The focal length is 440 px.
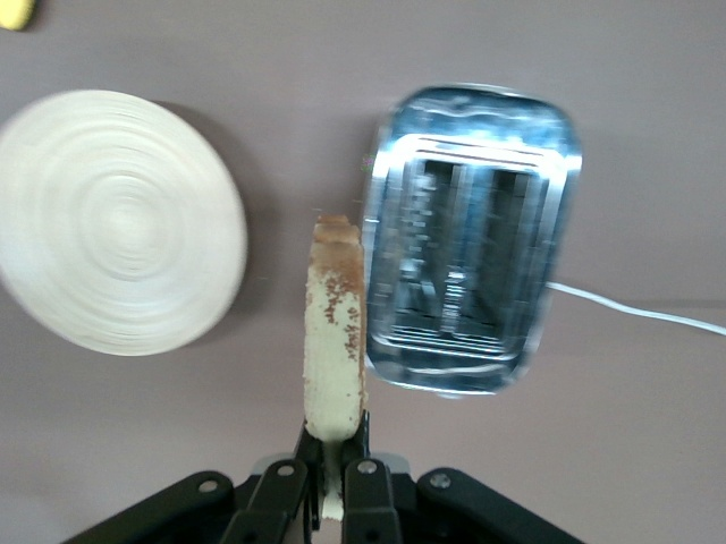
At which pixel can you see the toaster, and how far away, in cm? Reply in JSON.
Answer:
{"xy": [472, 239], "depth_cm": 36.1}

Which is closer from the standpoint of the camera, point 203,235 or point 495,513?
point 495,513

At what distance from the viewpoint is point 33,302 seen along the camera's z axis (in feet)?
1.705

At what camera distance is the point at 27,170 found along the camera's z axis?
0.490 metres

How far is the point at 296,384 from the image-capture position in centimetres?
57.8

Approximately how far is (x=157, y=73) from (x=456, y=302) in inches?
16.35

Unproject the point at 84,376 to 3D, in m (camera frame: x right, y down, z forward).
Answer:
(-0.379, 0.139, 0.587)

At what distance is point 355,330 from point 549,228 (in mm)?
260

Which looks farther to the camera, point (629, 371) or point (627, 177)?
point (629, 371)

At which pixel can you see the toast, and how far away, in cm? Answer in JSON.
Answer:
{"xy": [335, 341], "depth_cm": 13.7}

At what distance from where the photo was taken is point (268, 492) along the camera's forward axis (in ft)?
0.351

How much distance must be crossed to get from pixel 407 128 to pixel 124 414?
545 millimetres

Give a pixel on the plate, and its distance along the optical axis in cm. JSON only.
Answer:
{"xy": [114, 221], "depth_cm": 52.1}

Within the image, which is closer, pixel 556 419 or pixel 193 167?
pixel 193 167

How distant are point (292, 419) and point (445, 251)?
1.160 ft

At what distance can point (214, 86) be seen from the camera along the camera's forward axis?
49.0cm

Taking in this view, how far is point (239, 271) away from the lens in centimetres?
50.4

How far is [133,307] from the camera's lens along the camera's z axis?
53.6cm

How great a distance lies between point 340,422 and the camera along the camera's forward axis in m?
0.137

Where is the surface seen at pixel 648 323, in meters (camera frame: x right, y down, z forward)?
(0.352, 0.062, 0.542)
